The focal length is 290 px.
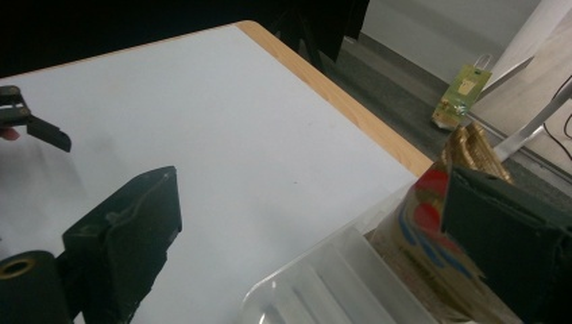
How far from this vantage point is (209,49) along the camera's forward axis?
48.8 cm

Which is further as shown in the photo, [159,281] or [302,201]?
[302,201]

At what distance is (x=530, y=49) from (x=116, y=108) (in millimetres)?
1920

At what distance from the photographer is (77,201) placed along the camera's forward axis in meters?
0.297

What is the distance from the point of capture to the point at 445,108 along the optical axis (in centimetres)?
132.8

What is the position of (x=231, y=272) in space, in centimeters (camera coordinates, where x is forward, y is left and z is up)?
(26.8, 5.0, -10.1)

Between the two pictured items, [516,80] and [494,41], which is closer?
[494,41]

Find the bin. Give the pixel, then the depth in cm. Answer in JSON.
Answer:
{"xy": [324, 289], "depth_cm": 25.9}

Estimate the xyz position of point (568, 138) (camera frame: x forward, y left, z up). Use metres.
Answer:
(1.356, -1.316, 0.108)

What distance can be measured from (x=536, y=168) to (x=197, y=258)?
4.897ft

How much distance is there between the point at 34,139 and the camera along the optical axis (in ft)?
1.112

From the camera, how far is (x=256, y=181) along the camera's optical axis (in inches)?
13.10

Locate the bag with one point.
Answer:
[433, 230]

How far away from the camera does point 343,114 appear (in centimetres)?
44.7

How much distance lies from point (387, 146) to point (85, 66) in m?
0.455

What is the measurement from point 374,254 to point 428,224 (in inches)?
3.22

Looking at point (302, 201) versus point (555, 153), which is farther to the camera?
point (555, 153)

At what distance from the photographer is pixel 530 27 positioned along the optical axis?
1.209 meters

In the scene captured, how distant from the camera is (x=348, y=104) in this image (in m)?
0.462
